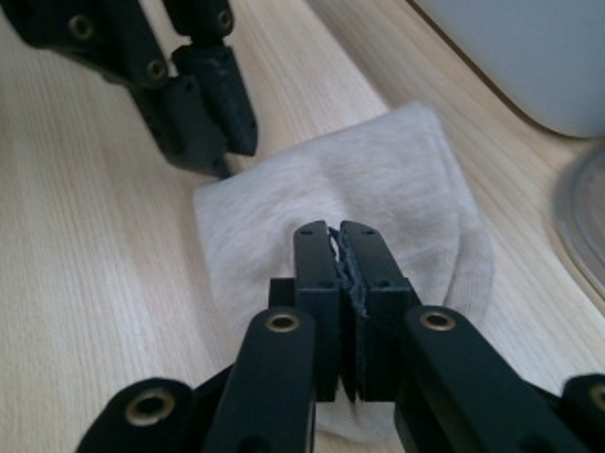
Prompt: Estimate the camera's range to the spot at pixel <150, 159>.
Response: roughly 17.1 centimeters

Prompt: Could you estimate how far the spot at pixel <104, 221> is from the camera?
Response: roughly 15.9 centimeters

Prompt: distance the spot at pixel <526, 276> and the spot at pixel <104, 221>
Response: roughly 15.9 centimeters

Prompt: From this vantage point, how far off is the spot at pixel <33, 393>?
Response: roughly 13.2 centimeters

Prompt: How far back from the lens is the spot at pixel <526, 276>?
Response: roughly 14.6 centimeters

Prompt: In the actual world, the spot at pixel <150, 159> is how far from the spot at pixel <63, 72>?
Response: roughly 7.2 centimeters

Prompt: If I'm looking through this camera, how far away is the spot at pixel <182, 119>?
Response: roughly 13.0 centimeters

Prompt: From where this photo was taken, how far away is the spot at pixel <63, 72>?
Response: roughly 19.4 centimeters

